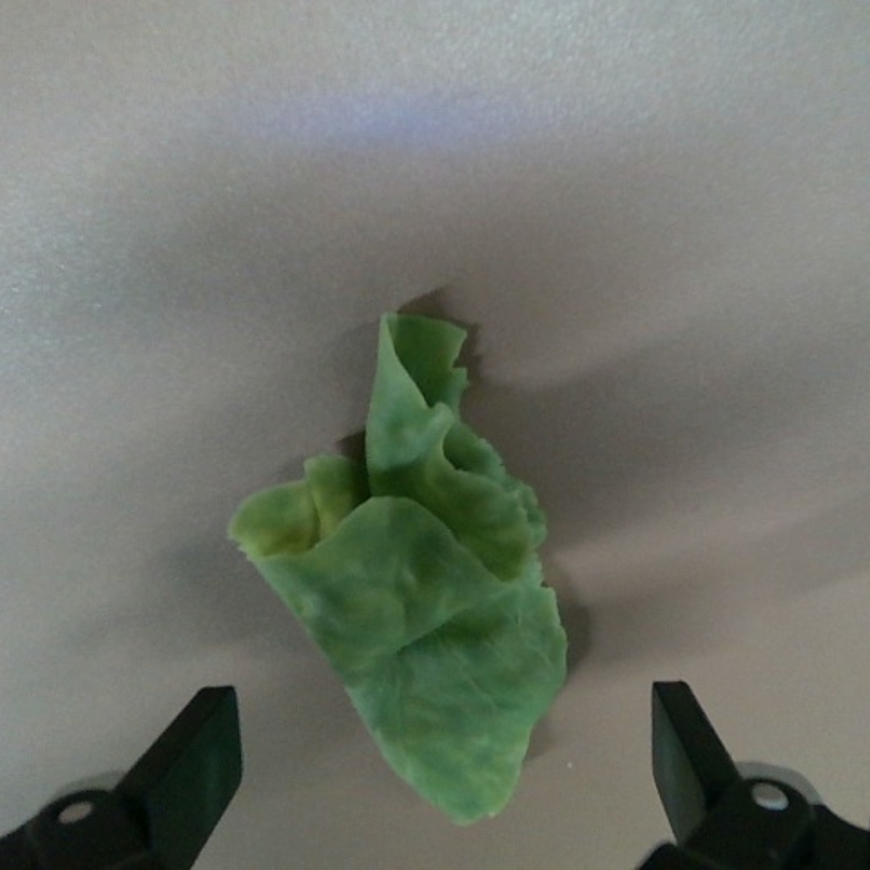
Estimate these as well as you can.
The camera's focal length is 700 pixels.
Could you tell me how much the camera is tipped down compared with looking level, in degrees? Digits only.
65
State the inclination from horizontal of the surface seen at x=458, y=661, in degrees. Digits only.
7
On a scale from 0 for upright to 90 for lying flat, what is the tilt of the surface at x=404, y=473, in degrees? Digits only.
64
